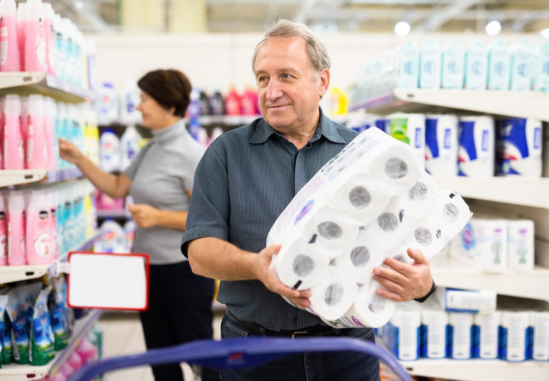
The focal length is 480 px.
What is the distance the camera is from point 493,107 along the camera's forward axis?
2395mm

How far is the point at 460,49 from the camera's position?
2.39m

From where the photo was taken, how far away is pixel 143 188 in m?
2.48

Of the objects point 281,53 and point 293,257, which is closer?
point 293,257

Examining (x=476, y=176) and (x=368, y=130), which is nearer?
(x=368, y=130)

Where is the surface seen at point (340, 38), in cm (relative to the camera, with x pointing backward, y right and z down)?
(-598, 83, -190)

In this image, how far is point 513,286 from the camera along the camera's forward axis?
2451 mm

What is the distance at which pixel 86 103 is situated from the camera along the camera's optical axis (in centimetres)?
318

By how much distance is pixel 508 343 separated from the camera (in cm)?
245

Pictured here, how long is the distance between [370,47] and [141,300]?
15.8 ft

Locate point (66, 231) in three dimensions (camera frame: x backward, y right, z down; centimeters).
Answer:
(-247, -108, 21)

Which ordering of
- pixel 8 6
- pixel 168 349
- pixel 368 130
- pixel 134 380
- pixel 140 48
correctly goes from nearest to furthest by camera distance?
pixel 168 349, pixel 368 130, pixel 8 6, pixel 134 380, pixel 140 48

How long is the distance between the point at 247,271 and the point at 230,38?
515 cm

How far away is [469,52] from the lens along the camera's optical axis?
7.86 ft

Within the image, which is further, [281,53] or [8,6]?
[8,6]

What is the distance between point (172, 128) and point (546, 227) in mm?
2073

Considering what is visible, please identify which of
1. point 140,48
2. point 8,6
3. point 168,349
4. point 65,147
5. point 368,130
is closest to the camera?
point 168,349

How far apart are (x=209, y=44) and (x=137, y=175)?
3.73 metres

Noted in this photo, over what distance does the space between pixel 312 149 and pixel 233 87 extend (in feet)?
12.4

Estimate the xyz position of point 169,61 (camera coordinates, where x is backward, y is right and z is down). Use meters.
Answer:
(-5.87, -1.29, -1.58)

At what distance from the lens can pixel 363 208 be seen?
110 centimetres

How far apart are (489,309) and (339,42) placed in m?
4.32

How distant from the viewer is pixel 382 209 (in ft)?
3.66
